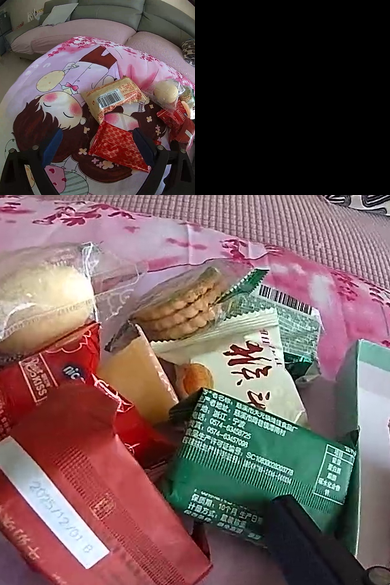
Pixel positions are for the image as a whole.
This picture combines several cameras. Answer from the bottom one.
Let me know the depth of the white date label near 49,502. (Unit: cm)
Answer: 8.7 cm from the camera.
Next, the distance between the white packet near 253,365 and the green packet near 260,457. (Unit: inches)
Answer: About 2.1 in.
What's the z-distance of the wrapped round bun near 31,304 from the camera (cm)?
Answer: The wrapped round bun near 31,304 sits about 14.0 cm away.
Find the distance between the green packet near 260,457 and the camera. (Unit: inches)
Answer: Looks like 4.8 in.
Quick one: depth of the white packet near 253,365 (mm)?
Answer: The camera is 165 mm from the white packet near 253,365.
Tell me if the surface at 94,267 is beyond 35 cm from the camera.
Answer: nope
